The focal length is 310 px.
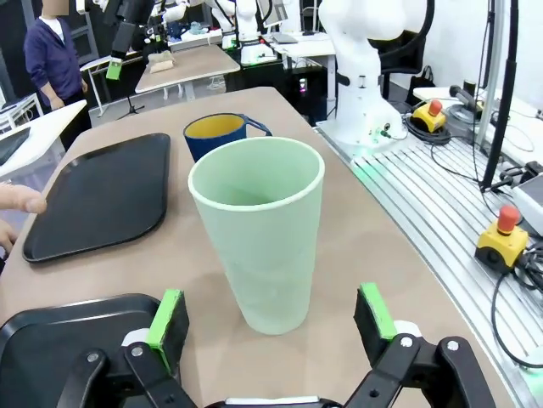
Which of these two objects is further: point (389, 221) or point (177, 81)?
point (177, 81)

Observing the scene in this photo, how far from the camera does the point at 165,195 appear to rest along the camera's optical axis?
0.440 metres

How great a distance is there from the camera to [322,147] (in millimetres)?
536

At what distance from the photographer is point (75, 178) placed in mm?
553

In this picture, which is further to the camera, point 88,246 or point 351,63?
point 351,63

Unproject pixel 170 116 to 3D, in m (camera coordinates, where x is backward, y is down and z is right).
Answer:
(-0.743, -0.240, -0.259)

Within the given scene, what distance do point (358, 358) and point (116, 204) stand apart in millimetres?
416

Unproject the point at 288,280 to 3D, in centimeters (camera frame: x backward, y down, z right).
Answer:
(-21.2, 5.0, 1.2)

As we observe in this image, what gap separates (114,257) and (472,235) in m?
0.625

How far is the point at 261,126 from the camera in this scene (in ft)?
1.279

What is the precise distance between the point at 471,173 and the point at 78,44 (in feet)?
15.563

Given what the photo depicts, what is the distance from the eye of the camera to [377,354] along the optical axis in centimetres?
10.1

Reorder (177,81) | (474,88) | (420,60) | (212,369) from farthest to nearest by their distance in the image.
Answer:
(420,60) > (177,81) > (474,88) > (212,369)

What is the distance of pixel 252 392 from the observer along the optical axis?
22.7cm

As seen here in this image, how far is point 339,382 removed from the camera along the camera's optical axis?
0.227 metres

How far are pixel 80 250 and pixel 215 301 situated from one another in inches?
8.75

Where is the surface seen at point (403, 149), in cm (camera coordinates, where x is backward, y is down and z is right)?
(-77.9, -16.5, 36.4)

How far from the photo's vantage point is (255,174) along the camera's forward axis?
0.778 ft

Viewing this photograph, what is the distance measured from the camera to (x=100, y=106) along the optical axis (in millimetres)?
3629

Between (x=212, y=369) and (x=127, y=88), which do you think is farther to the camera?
(x=127, y=88)

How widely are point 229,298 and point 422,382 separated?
0.242 meters

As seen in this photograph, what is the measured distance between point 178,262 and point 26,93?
186.94 inches

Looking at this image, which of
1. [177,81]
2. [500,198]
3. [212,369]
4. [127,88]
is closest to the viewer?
[212,369]
